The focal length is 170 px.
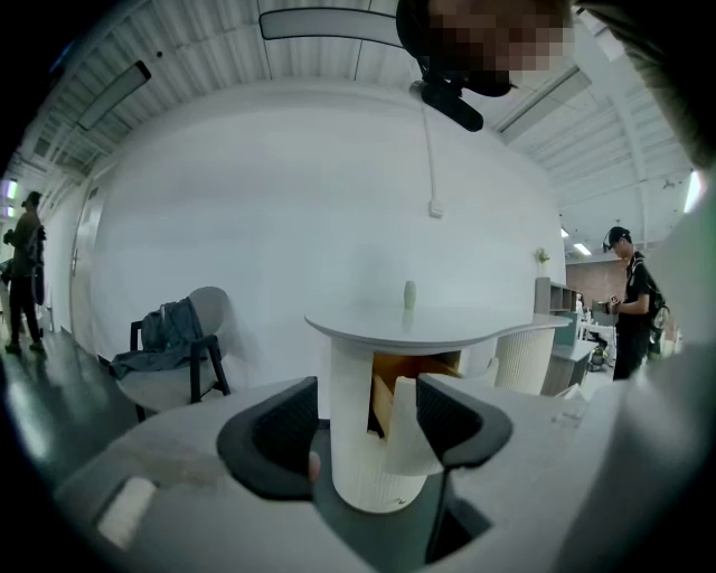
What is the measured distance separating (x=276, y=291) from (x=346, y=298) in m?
0.345

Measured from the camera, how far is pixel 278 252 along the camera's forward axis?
772mm

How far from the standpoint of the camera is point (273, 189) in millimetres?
762

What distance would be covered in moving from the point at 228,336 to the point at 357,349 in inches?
24.04

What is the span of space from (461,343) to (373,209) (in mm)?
802

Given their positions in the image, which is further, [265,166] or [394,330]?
[265,166]

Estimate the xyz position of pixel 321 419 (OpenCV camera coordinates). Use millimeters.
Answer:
(-221, 727, 791)

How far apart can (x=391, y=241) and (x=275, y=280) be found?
62.0 centimetres

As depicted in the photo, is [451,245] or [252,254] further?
[451,245]

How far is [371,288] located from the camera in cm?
84.5

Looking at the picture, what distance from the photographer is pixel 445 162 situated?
92.7 centimetres

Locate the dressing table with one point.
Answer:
[425,328]

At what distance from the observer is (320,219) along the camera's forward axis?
80.3 cm

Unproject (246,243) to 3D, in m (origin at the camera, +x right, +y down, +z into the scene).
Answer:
(-0.583, -0.235, 0.745)

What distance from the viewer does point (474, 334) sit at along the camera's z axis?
27.5 cm

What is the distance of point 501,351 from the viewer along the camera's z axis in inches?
25.93

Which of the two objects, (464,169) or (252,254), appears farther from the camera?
(464,169)

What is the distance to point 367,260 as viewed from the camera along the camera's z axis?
84.1 centimetres
